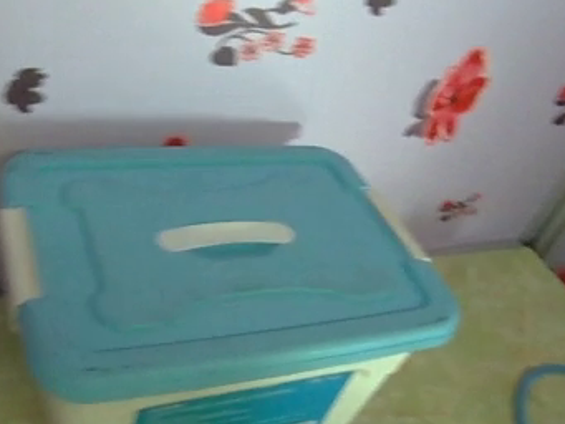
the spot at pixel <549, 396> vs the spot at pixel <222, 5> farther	the spot at pixel <549, 396>
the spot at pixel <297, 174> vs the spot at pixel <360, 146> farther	the spot at pixel <360, 146>
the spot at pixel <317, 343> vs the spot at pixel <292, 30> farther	the spot at pixel <292, 30>
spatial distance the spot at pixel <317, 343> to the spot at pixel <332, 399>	12.3 cm
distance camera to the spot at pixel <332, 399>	55.0 cm
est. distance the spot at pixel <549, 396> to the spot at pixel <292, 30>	48.3 cm
